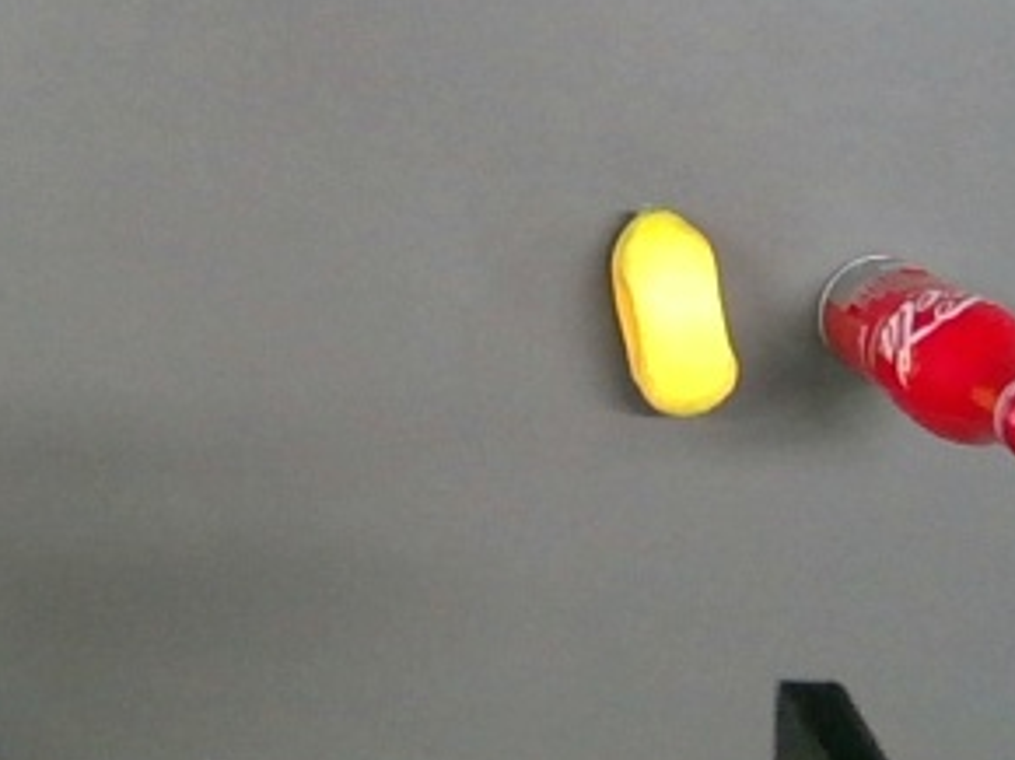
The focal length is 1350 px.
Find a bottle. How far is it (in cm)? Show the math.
Location: (939, 348)
Opposite edges: (933, 432), (993, 306)
Span in the image = √((993 − 933)² + (432 − 306)²) = 140 px
Actual span ≈ 4.9 cm
Depth = focal length × actual span ÷ span in the image = 1350 × 4.9 ÷ 140 = 47.3 cm
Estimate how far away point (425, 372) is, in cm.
58.4
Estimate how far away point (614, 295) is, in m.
0.581
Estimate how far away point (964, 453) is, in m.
0.596
